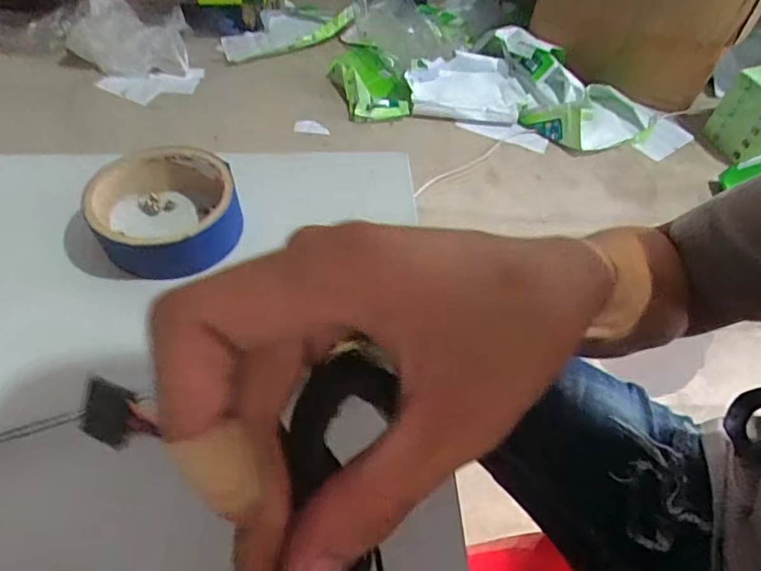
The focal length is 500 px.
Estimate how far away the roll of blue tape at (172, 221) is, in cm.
31.9
